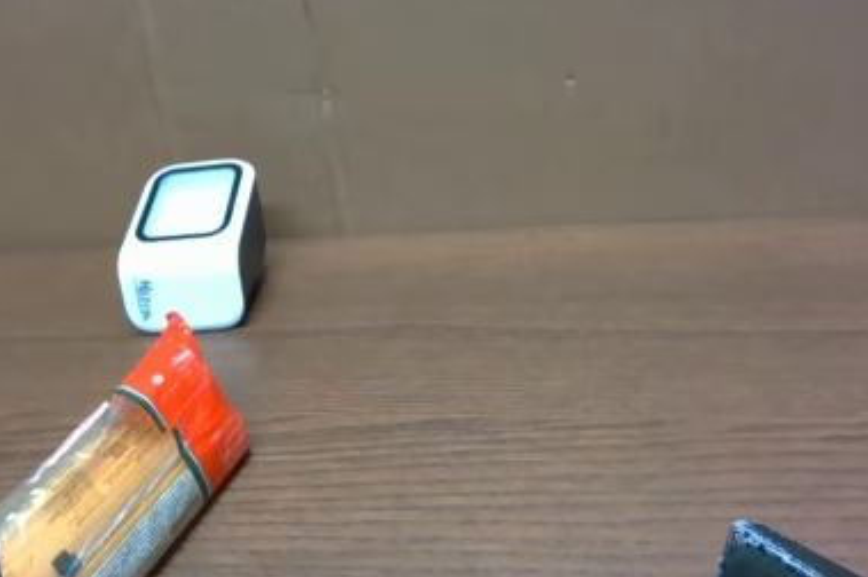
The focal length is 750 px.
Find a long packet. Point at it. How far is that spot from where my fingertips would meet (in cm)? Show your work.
Where the fingertips would meet: pixel (351, 562), depth: about 9.5 cm
Long packet: pixel (108, 502), depth: about 30.7 cm
Ahead = object depth - fingertip depth = 30.7 - 9.5 = 21.2 cm
Right of the fingertips: about -10.1 cm
Down from the fingertips: about 5.3 cm
Total distance = sqrt(ahead^2 + right^2 + down^2) = sqrt(21.2^2 + (-10.1)^2 + 5.3^2) = 24.1 cm
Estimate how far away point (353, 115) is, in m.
0.62
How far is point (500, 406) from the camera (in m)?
0.41
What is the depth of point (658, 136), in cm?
57.1
